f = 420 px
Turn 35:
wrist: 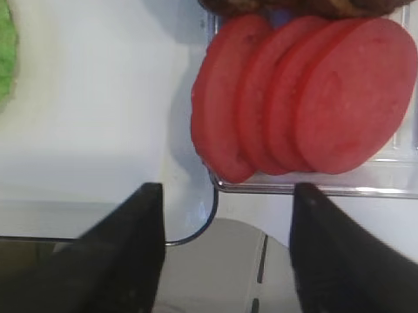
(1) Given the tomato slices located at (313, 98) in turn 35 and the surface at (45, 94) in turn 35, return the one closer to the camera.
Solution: the tomato slices located at (313, 98) in turn 35
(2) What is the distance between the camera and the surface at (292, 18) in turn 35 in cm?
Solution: about 20 cm
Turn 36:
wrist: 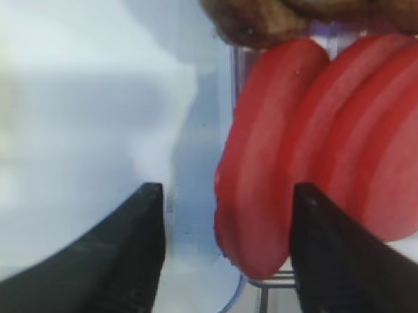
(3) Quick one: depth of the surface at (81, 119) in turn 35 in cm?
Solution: about 26 cm
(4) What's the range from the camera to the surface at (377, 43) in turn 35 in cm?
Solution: about 20 cm
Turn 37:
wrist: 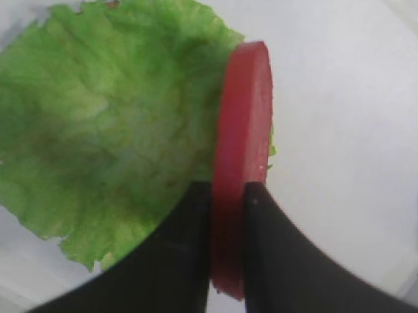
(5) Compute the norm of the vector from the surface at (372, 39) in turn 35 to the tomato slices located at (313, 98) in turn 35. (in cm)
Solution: about 4 cm
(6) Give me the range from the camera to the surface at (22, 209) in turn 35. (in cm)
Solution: about 28 cm
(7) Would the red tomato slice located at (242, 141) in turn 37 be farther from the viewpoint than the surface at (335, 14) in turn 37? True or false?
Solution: false
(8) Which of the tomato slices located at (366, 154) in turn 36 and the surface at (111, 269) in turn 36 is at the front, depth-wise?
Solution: the surface at (111, 269) in turn 36
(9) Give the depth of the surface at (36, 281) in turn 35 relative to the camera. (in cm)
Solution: about 7 cm
